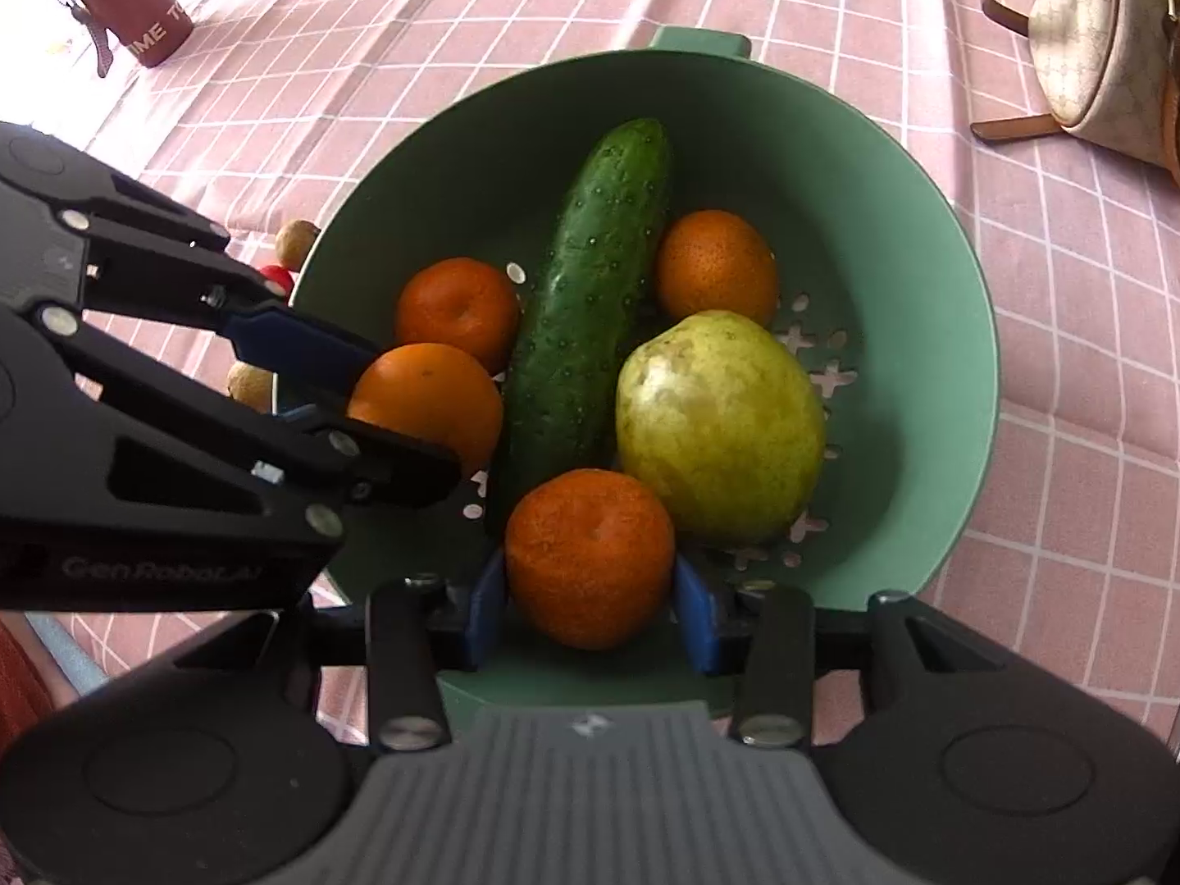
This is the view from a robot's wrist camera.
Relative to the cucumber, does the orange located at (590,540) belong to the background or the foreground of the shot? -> the foreground
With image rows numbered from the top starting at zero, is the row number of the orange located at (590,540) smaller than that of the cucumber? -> no
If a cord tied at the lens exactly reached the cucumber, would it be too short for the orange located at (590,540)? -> no
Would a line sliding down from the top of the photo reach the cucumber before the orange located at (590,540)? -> yes
